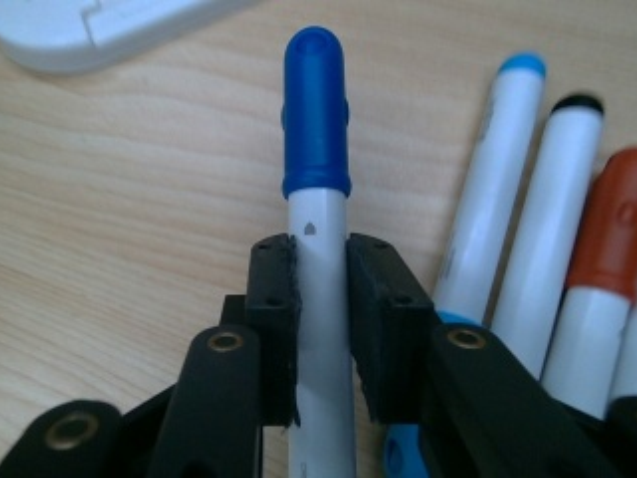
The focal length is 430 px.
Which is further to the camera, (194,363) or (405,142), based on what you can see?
(405,142)

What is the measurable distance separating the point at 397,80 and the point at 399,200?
0.148 feet

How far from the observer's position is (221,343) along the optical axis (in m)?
0.070

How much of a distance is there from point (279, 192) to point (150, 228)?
1.80 inches

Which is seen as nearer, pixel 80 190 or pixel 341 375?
pixel 341 375

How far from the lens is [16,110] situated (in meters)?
0.157

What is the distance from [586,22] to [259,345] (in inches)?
6.62

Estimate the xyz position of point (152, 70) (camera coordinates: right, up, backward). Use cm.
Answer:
(-6.4, 6.4, -16.0)

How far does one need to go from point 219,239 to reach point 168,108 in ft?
0.182

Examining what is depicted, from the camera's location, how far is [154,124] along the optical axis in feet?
0.504

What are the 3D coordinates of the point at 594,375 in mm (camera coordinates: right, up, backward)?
(72, -36, -119)

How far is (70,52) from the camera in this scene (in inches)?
6.00

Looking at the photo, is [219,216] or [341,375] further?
[219,216]

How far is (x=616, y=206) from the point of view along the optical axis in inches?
5.09

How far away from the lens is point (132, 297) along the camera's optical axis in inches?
5.38

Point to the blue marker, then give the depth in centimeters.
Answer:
(317, 200), 9.6 centimeters

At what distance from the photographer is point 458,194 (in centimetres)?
14.5

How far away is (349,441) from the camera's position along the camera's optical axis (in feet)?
0.289
